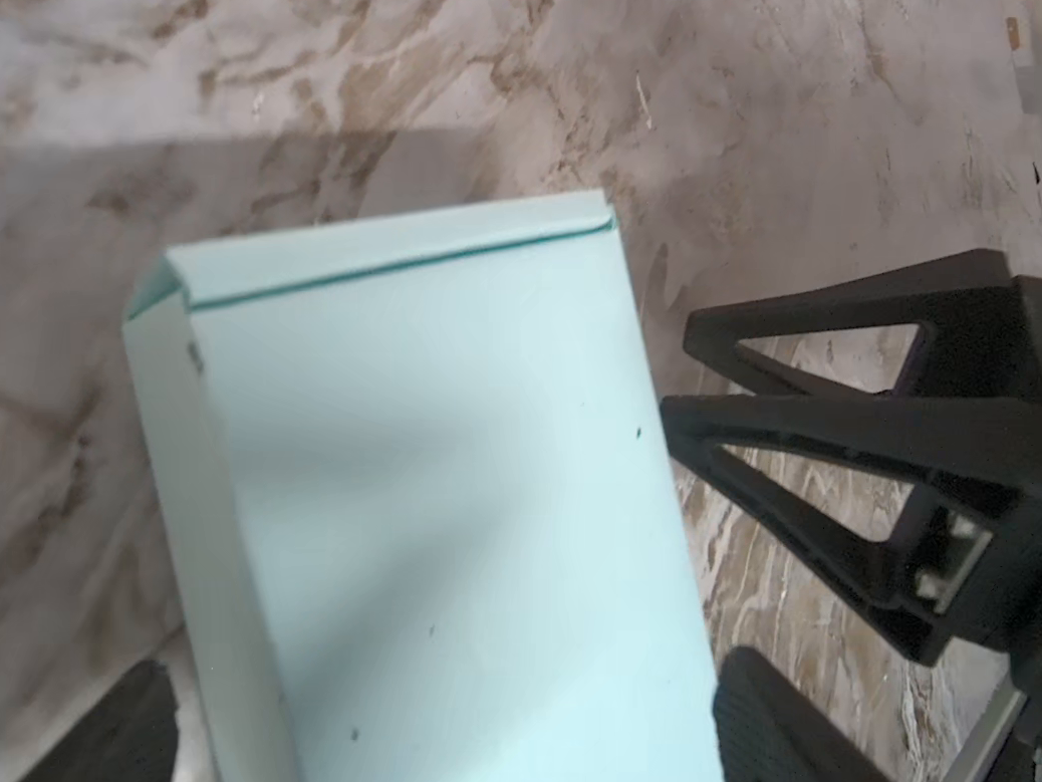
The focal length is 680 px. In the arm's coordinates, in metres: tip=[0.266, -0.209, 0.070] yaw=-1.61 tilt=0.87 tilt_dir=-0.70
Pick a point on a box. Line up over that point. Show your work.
Box: at (432, 514)
Spot straight below the gripper: (370, 670)
Offset right in the image ≈ 0.011 m
Offset up in the image ≈ 0.021 m
Image right, in the arm's axes = (cos(yaw), sin(yaw)) = (cos(-1.61), sin(-1.61)) = (-0.039, -0.999)
Image up, in the arm's axes = (-sin(yaw), cos(yaw)) = (0.999, -0.039)
Move = offset right · image right + offset up · image up = 0.011 · (-0.039, -0.999) + 0.021 · (0.999, -0.039) = (0.021, -0.012) m
New position = tip + move = (0.266, -0.209) + (0.021, -0.012) = (0.287, -0.221) m
Distance to move = √(0.021² + (-0.012)²) = 0.024 m
Lined up to begin with (within 0.02 m)? 0.024 ≥ 0.02, so no
